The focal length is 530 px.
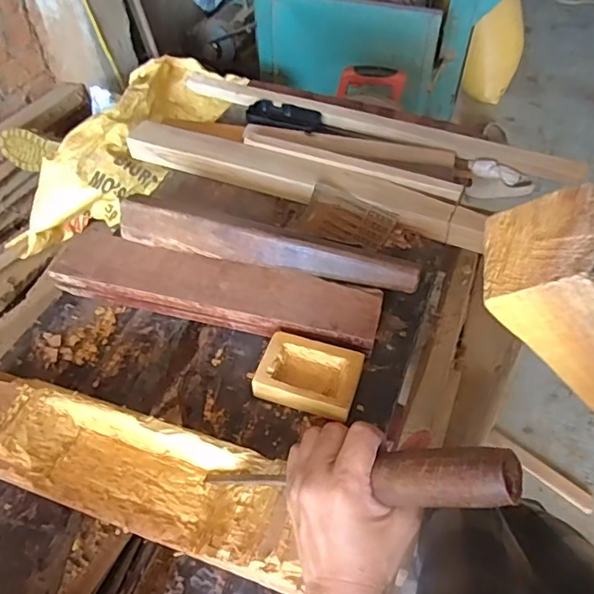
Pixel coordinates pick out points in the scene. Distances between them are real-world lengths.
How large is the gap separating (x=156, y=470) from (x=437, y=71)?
5.877 ft

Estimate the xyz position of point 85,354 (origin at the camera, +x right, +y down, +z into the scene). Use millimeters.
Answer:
(-221, 61, 558)

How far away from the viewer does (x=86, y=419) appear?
48.4 cm

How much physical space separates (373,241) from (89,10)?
1315 mm

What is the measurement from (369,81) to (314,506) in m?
1.331

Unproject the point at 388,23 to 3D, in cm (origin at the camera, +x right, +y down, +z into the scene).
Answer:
(28.0, -83.9, 163.6)

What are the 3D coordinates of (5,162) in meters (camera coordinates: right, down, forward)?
(-0.780, -0.359, 1.428)

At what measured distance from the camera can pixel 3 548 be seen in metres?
0.438

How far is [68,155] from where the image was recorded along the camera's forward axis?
1216mm

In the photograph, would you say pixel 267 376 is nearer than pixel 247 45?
Yes

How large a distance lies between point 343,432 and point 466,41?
178.6 cm

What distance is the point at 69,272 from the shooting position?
592 millimetres

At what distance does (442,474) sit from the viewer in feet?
1.000

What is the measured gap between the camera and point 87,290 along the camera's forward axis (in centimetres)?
59.8

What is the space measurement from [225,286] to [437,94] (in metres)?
1.633

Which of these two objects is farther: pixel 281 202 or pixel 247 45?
pixel 247 45

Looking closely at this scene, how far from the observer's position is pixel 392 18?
1.621 m

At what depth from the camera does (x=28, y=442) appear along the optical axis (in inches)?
18.12

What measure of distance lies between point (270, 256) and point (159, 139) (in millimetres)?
298

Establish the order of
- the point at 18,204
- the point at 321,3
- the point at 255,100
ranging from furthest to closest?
the point at 321,3 → the point at 18,204 → the point at 255,100

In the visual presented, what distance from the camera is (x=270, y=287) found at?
0.569 meters

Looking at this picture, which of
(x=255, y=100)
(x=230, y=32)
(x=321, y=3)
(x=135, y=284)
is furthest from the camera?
(x=230, y=32)

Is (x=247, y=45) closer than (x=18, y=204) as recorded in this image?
No
